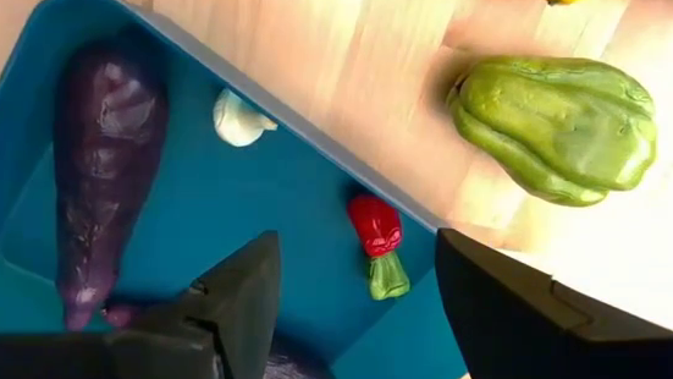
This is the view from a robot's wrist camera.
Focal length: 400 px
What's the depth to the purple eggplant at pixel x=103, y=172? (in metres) 0.163 meters
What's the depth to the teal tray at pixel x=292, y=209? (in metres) 0.241 meters
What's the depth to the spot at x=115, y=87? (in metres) 0.146 meters
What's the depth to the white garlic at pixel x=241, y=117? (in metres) 0.191 meters
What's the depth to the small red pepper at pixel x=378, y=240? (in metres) 0.229 meters
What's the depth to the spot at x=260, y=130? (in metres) 0.199 meters
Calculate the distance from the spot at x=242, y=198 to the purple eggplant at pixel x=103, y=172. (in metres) 0.083 meters
